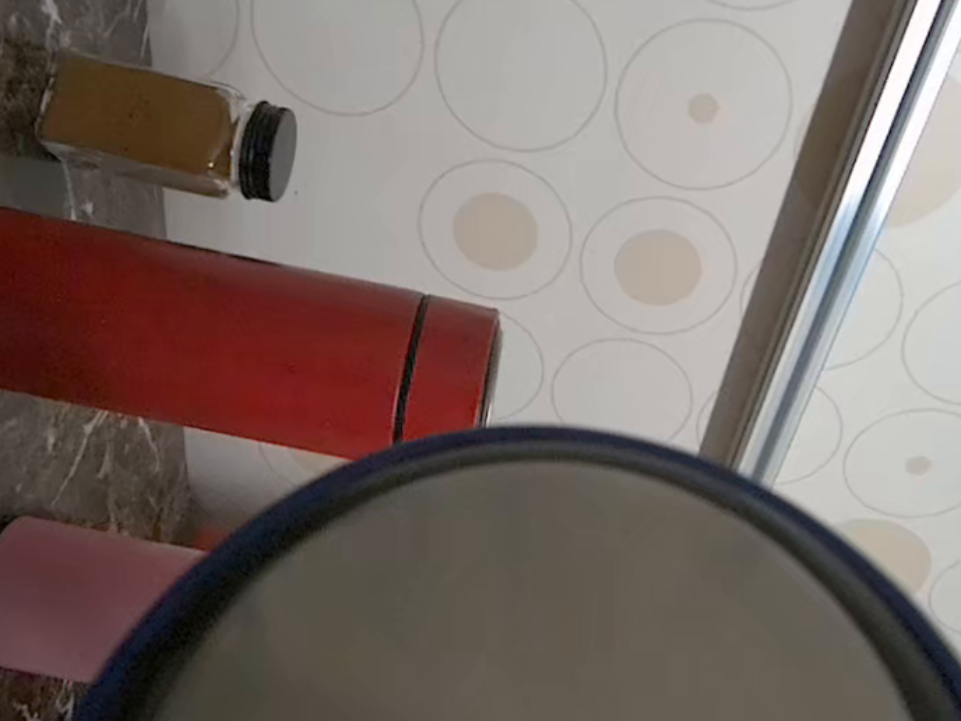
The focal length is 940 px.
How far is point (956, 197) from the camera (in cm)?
57.1
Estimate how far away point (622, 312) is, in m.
0.658
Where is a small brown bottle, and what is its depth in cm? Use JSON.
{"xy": [182, 133], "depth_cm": 42.1}
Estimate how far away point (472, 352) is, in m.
0.340
